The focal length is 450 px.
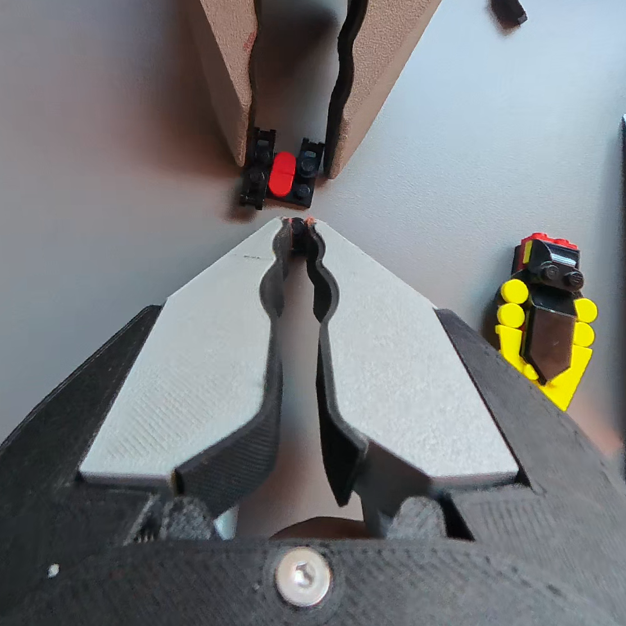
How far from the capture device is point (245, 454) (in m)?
0.071

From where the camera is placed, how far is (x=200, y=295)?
98mm

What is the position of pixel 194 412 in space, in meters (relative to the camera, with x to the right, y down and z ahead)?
(-0.019, 0.016, 0.075)

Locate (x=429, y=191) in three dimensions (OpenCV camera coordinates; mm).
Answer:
(42, -45, 163)

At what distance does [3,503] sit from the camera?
6.2 cm

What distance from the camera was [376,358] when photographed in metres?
0.086

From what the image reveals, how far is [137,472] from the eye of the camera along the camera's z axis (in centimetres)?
6.6

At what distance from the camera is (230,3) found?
11.2 centimetres

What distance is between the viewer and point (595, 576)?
58 millimetres

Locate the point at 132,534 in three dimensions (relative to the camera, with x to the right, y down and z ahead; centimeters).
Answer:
(-2.3, 2.8, 6.0)

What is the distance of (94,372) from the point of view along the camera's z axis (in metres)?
0.080

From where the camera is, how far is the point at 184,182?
0.499ft
